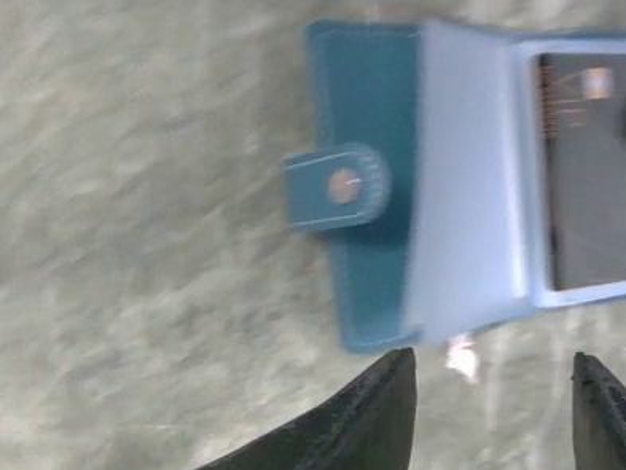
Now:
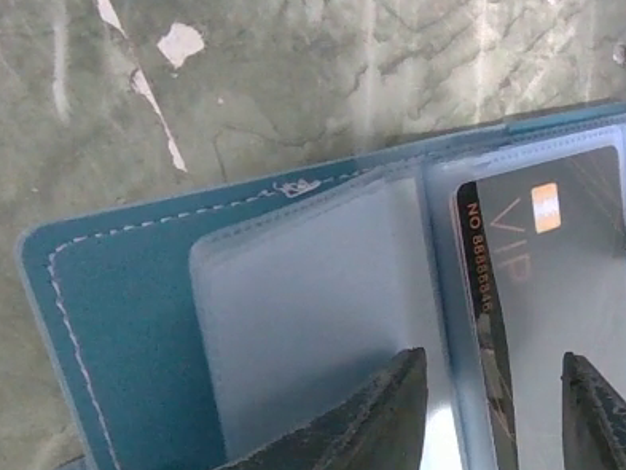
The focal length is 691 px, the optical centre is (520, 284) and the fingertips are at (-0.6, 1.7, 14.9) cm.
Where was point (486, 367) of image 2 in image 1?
[542, 180]
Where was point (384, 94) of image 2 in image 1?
[492, 1]
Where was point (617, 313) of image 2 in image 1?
out of view
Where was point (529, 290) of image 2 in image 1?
[575, 137]
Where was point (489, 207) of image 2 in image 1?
[556, 72]
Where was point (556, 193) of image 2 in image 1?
[606, 76]
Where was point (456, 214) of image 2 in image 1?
[534, 70]
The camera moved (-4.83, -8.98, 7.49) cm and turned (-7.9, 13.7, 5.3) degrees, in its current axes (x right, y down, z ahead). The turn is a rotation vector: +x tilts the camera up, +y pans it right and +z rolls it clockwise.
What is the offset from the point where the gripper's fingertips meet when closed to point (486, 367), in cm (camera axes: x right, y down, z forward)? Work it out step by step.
Same point in image 1: (542, 180)
Lens distortion: small
Corrected for the turn = (542, 180) rotated by (7.9, -13.7, -5.3) degrees = (358, 82)
Shift in y = 82 - 367 = -285 px
Pixels from centre = 82 - 284 = -202 px
Depth = (focal length * move down - pixels from centre * move ahead) / shift = (691 * (-8.98) - (-202) * 7.49) / (-285) = (-6205.18 - (-1512.98)) / (-285) = -4692.2 / (-285) = 16.5 cm
Right of the camera = (x - centre x) * depth / focal length = (486 - 520) * 16.5 / 691 = -0.8 cm
Down from the camera = (y - centre y) * depth / focal length = (367 - 284) * 16.5 / 691 = 2.0 cm
From the fingertips = (right, down, depth) - fingertips = (-0.8, 2.0, 16.5) - (-0.6, 1.7, 14.9) = (-0.2, 0.3, 1.6) cm
Is that point where the fingertips would close? maybe
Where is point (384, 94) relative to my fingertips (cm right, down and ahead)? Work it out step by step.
Same point in image 1: (492, 1)
Lens distortion: small
Corrected for the turn = (492, 1) rotated by (7.9, -13.7, -5.3) degrees = (279, -122)
Shift in y = -122 - 94 = -216 px
Pixels from centre = -122 - 284 = -406 px
Depth = (focal length * move down - pixels from centre * move ahead) / shift = (691 * (-8.98) - (-406) * 7.49) / (-216) = (-6205.18 - (-3040.94)) / (-216) = -3164.24 / (-216) = 14.6 cm
Right of the camera = (x - centre x) * depth / focal length = (384 - 520) * 14.6 / 691 = -2.9 cm
Down from the camera = (y - centre y) * depth / focal length = (94 - 284) * 14.6 / 691 = -4.0 cm
From the fingertips = (right, down, depth) - fingertips = (-2.9, -4.0, 14.6) - (-0.6, 1.7, 14.9) = (-2.3, -5.7, -0.3) cm
Is that point where the fingertips would close? no
